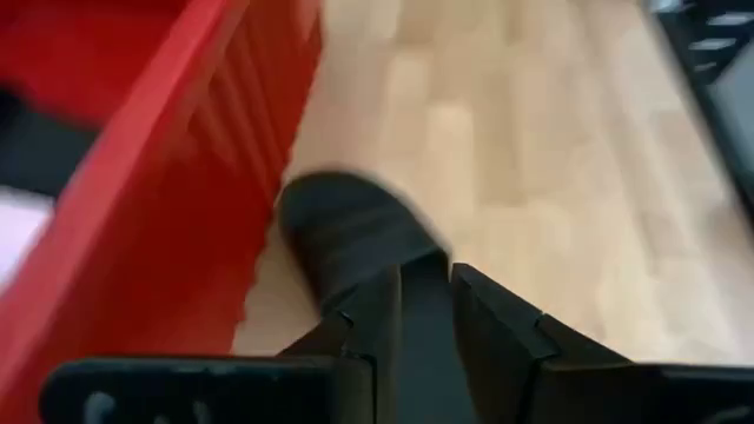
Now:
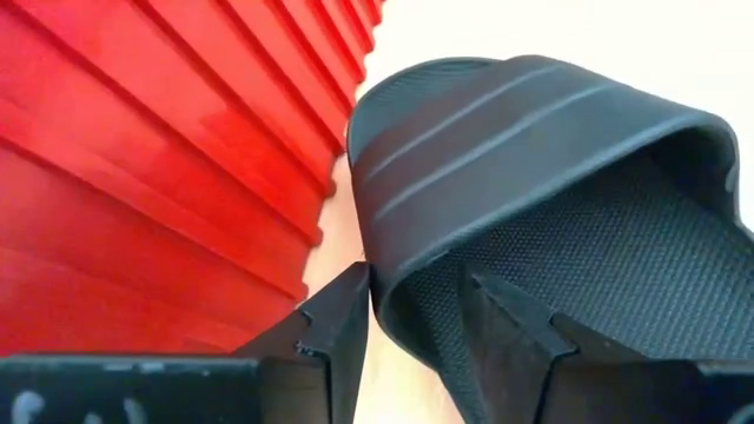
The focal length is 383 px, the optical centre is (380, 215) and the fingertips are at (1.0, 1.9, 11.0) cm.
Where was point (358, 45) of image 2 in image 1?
[286, 134]
